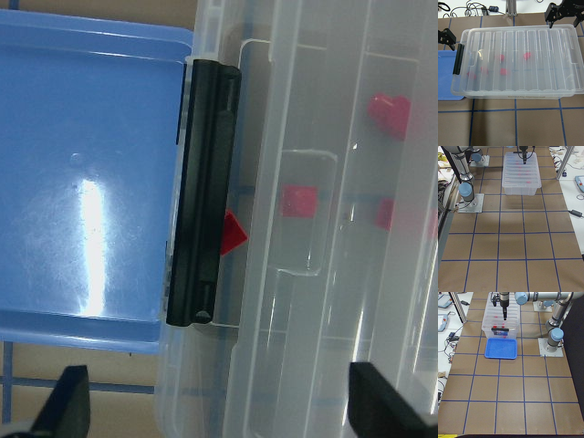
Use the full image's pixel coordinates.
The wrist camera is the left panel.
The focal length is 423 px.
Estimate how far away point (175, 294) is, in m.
0.285
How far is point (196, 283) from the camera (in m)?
0.286
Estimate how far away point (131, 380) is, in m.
0.480
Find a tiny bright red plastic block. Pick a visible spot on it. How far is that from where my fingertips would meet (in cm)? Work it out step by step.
Where the fingertips would meet: pixel (215, 372), depth ≈ 16.0 cm
Tiny bright red plastic block: pixel (388, 113), depth ≈ 43.4 cm
Forward = object depth - fingertip depth = 43.4 - 16.0 = 27.4 cm
Right of the fingertips ≈ 19.9 cm
Down from the fingertips ≈ -16.8 cm
Straight-line distance = sqrt(forward^2 + right^2 + down^2) = sqrt(27.4^2 + 19.9^2 + (-16.8)^2) = 37.8 cm
